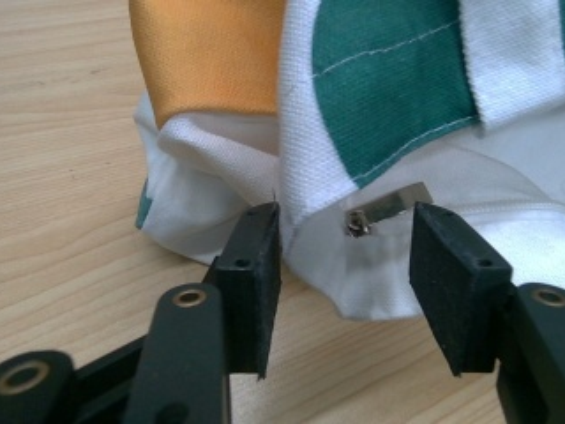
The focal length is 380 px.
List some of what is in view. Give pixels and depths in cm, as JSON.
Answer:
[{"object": "small metal clasp", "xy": [384, 211], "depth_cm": 12.7}]

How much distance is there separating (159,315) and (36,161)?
201 mm

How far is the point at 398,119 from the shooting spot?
8.8cm

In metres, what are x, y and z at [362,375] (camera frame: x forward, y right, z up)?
(0.157, 0.034, -0.068)

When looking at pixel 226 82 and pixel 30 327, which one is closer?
pixel 226 82

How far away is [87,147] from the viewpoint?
0.231m

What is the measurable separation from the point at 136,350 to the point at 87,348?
112 mm

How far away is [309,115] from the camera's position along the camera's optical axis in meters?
0.083

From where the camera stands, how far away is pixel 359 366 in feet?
0.521

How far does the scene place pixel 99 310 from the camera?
173 mm

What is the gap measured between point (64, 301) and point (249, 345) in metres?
0.132

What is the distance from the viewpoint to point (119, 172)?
0.723 feet

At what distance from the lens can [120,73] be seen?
0.276 metres

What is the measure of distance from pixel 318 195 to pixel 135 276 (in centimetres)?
12.8

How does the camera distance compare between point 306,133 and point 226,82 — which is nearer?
point 306,133

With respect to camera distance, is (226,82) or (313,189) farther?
(226,82)

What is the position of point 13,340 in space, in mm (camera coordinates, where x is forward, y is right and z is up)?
(165, -111, -53)

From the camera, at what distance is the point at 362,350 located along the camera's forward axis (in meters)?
0.163
